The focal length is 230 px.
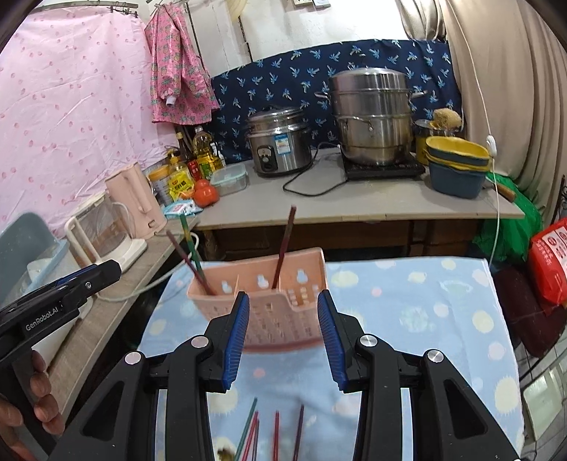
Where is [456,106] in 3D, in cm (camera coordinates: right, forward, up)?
(73.6, 65.9, 54.2)

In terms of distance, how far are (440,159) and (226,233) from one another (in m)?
0.765

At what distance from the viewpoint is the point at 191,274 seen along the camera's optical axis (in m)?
0.553

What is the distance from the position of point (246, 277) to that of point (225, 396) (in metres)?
0.196

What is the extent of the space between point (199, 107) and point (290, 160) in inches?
22.92

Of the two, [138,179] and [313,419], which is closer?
[313,419]

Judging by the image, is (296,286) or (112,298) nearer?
(296,286)

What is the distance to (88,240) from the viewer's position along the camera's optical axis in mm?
474

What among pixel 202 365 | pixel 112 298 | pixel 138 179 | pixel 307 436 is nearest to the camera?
pixel 202 365

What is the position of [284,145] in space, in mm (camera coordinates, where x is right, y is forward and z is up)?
(5, 817, 320)

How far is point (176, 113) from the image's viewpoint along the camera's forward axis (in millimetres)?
940

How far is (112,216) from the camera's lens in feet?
1.748

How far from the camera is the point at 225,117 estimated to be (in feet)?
3.548

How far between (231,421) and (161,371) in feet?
0.955

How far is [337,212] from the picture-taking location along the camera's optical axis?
1.953 feet

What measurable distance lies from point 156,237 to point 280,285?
0.515m

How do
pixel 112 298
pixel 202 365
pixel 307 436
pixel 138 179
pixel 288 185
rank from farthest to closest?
pixel 288 185 → pixel 138 179 → pixel 112 298 → pixel 307 436 → pixel 202 365

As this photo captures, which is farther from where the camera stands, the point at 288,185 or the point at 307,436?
the point at 288,185

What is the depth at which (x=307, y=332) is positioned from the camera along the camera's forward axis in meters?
0.312

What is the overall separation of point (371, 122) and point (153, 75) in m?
0.976

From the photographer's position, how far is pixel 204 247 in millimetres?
881

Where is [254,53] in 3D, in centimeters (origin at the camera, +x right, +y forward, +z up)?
(-14.9, 92.3, 92.8)

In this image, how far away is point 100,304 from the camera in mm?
428
